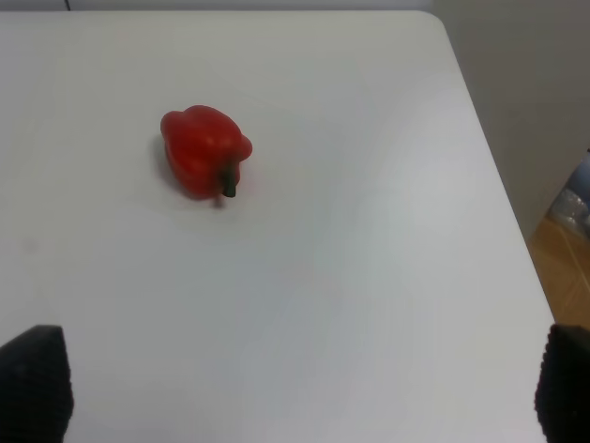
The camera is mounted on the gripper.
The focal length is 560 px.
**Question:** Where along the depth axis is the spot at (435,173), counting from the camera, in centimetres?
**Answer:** Close to 45.5 cm.

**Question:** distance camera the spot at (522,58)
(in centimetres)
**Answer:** Roughly 79.0 cm.

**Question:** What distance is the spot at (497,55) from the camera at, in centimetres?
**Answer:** 78.1 cm, roughly.

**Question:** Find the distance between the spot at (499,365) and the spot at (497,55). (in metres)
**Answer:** It's about 0.553 m.

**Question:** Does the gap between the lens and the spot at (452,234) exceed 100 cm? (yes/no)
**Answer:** No.

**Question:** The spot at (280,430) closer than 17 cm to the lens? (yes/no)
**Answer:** No.

